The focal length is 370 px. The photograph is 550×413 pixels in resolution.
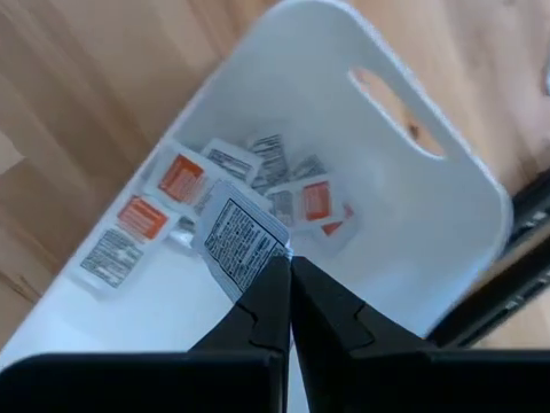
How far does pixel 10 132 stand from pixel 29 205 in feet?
0.118

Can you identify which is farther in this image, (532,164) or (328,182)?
(532,164)

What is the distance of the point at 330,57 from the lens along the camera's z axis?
0.199 meters

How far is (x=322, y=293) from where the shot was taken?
0.263ft

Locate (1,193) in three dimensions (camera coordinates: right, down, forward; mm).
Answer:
(-131, -6, 170)

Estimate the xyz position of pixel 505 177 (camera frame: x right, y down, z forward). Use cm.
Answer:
(16.5, -2.1, 27.2)

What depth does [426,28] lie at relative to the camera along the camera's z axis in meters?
0.213

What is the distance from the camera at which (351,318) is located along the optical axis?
0.069 metres

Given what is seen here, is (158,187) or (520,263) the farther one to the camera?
(520,263)

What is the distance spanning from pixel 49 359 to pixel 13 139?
0.558 ft

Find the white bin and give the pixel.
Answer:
[423,248]

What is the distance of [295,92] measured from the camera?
198 mm

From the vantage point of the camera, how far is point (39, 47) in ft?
0.512

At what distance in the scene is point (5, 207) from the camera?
172 mm

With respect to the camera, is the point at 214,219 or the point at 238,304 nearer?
the point at 238,304

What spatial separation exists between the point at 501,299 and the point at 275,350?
28.9 centimetres

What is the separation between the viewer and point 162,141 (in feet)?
0.605

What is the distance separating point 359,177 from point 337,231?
3.4cm
